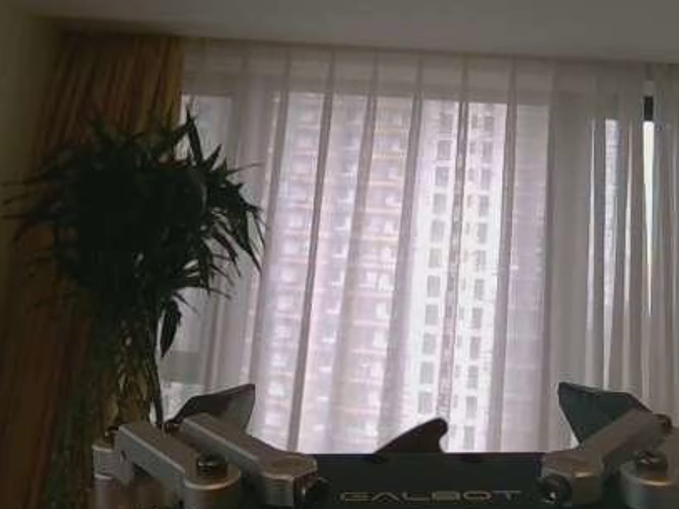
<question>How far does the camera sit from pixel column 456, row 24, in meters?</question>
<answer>2.38</answer>
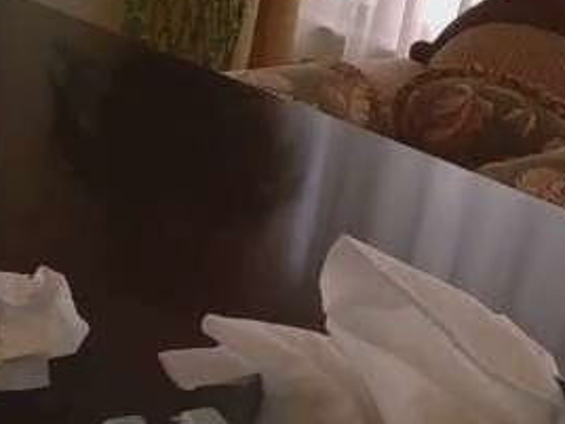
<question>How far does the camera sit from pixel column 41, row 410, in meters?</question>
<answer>0.22</answer>
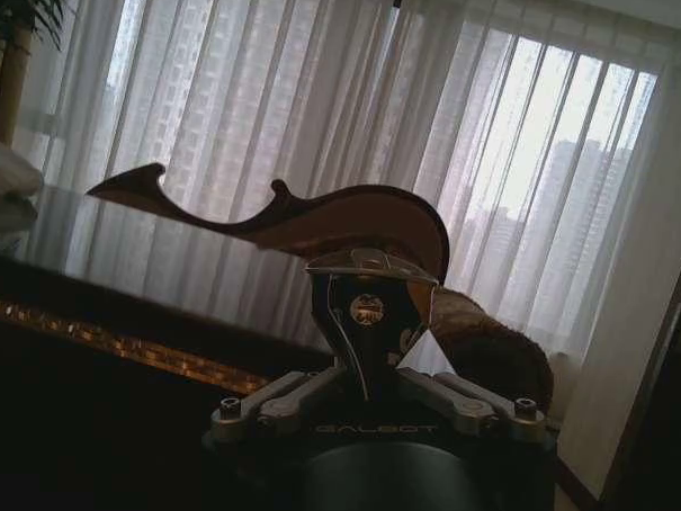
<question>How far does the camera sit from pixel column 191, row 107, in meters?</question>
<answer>2.53</answer>
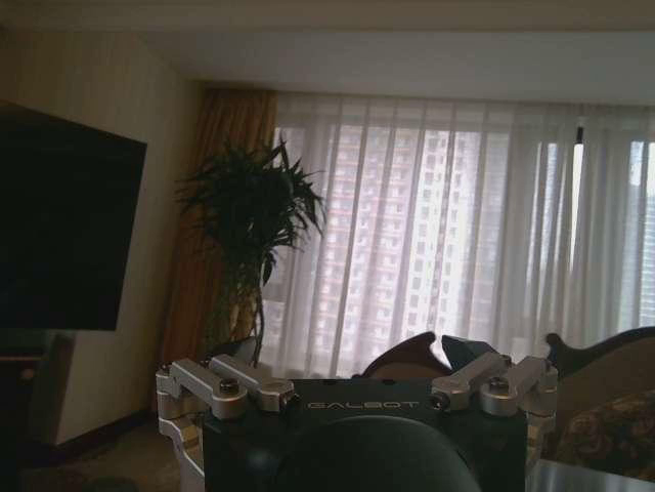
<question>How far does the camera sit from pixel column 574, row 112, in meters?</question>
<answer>2.52</answer>
